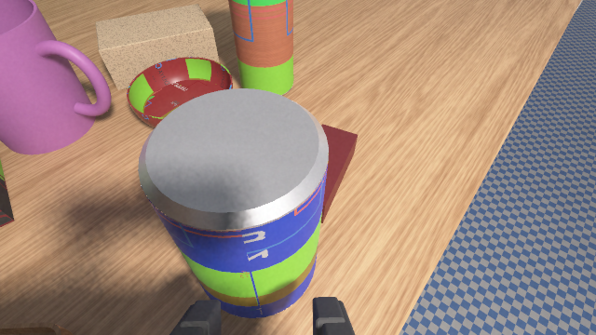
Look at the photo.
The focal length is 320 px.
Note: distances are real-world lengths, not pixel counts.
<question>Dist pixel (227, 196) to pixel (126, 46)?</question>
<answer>About 26.0 cm</answer>
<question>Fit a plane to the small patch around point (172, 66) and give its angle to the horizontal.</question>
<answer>About 82°</answer>
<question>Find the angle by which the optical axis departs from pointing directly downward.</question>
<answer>About 40°</answer>
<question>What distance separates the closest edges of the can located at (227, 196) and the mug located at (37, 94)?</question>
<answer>About 13.0 cm</answer>
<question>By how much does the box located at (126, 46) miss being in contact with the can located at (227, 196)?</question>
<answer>About 18.8 cm</answer>
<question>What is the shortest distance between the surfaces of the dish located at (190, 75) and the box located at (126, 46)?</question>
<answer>About 0.7 cm</answer>
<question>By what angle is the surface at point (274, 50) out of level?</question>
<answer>About 90°</answer>
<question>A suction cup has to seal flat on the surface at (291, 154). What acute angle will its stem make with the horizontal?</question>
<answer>About 90°</answer>
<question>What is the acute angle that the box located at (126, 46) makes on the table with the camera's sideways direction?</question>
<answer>About 25°</answer>
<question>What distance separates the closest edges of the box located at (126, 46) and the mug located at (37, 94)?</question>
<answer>About 2.6 cm</answer>
